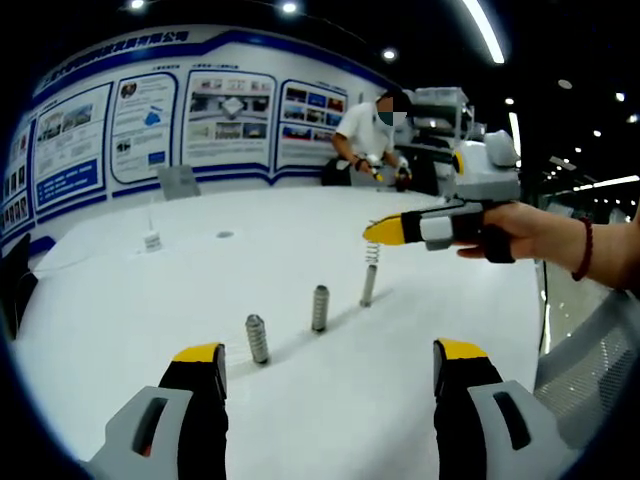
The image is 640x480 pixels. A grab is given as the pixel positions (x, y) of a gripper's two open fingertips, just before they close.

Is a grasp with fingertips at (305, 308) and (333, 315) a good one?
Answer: Yes

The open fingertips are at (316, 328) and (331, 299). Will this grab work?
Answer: Yes

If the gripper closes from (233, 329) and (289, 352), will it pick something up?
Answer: Yes

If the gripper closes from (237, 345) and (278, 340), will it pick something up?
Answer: Yes

